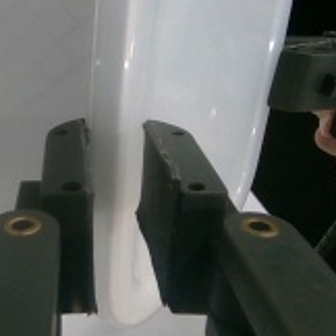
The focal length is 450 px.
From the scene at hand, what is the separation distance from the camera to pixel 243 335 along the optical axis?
76 millimetres

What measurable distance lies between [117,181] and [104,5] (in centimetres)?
4.3

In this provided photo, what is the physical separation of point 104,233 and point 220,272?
4.8 cm

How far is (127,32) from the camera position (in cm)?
10.6

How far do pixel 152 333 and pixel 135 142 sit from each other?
11.86 inches

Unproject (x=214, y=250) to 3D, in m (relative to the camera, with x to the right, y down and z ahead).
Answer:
(0.008, 0.015, 0.085)

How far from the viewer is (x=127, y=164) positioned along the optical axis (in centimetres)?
11.7

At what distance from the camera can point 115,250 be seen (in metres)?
0.12

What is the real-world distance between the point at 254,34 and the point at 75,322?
0.24m

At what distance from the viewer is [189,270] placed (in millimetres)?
86

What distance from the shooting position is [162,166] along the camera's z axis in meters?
0.09

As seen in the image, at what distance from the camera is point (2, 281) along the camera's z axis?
0.06 meters

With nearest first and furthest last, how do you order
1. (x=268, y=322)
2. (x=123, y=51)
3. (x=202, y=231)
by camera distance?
(x=268, y=322)
(x=202, y=231)
(x=123, y=51)

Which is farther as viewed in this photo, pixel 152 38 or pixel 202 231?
pixel 152 38

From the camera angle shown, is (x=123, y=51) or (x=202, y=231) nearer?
(x=202, y=231)

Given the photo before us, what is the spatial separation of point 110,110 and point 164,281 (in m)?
0.04

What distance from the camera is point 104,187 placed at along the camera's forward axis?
0.386ft

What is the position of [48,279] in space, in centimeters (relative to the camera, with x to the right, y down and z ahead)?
(-1.6, 1.5, 5.9)

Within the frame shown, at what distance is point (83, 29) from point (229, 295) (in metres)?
0.07

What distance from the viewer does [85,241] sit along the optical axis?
80 mm

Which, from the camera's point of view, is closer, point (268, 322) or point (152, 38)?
point (268, 322)

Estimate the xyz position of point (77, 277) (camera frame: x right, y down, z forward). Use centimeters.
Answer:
(-1.6, 2.0, 8.0)

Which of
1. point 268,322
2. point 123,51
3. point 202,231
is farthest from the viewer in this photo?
point 123,51
